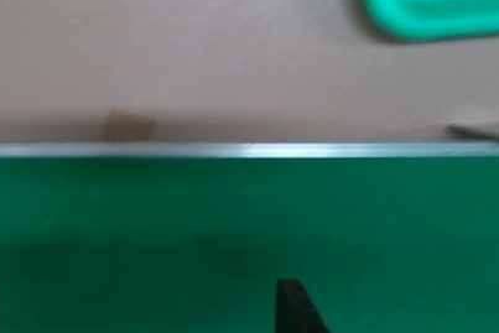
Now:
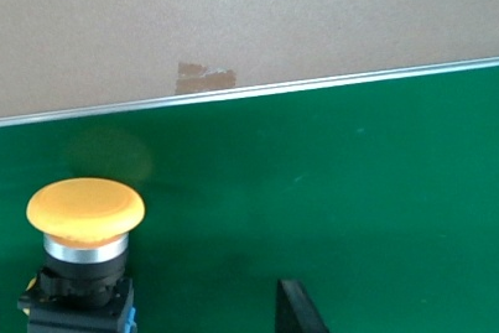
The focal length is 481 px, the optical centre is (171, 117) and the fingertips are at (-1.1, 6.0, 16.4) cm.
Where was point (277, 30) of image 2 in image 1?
[192, 93]
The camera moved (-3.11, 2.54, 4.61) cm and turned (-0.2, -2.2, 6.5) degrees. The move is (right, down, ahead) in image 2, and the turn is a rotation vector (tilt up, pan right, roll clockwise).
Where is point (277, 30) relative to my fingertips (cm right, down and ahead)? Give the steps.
Same point in image 1: (192, 93)
Lens distortion: small
With the camera's turn undone = (192, 93) rotated by (0.2, 2.2, -6.5) degrees = (208, 88)
Parallax in x = 208 − 277 = -69 px
Pixels from centre = 208 − 171 = 37 px
Depth = (focal length × move right − pixels from centre × move ahead) ÷ parallax = (481 × (-3.11) − 37 × 4.61) ÷ (-69) = (-1495.91 − 170.57) ÷ (-69) = -1666.48 ÷ (-69) = 24.2 cm
Right of the camera = (x − centre x) × depth ÷ focal length = (277 − 171) × 24.2 ÷ 481 = 5.3 cm
Down from the camera = (y − centre y) × depth ÷ focal length = (30 − 117) × 24.2 ÷ 481 = -4.4 cm
Offset = (right, down, depth) − fingertips = (5.3, -4.4, 24.2) − (-1.1, 6.0, 16.4) = (6.4, -10.4, 7.8) cm
Is that point where the fingertips would close? no
